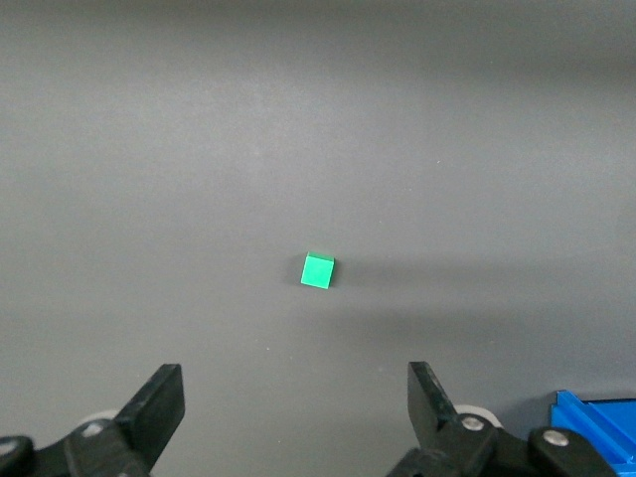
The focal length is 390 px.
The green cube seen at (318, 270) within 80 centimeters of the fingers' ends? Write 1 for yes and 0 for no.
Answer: 1
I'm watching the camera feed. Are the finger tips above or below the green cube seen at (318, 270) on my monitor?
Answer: below
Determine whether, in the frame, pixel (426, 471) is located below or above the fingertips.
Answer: below
